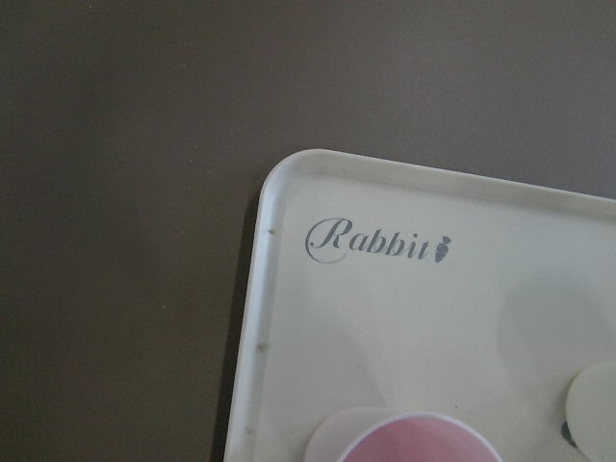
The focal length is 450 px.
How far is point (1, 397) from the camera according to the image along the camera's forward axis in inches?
8.39

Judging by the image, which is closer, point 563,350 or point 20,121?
point 20,121

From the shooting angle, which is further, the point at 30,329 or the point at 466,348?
the point at 466,348

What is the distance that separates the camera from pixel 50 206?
0.776 feet

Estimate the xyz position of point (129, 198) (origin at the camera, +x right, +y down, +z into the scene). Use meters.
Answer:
(-0.098, -0.019, 0.244)

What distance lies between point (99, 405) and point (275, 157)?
16.1cm

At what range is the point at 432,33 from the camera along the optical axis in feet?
1.00

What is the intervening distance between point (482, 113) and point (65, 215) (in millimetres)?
261

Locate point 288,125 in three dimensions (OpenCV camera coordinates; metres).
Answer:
(-0.012, -0.065, 0.270)

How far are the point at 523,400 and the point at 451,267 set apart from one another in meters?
0.09

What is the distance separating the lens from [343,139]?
0.28 meters

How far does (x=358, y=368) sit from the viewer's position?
24.4 centimetres

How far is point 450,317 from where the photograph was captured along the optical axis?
0.26 meters

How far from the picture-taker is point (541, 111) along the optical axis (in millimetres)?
305

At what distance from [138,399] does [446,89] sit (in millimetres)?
261

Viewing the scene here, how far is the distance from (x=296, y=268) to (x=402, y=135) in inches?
4.32

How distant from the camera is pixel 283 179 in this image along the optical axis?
0.839 ft

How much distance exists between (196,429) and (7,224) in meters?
0.14

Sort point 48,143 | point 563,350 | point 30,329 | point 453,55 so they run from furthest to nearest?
point 453,55, point 563,350, point 48,143, point 30,329

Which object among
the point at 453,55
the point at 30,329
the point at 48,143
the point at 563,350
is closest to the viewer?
the point at 30,329

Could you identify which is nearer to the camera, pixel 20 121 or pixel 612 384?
pixel 20 121

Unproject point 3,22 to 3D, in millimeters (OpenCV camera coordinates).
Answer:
(-175, -121, 254)

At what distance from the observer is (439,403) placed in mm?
247
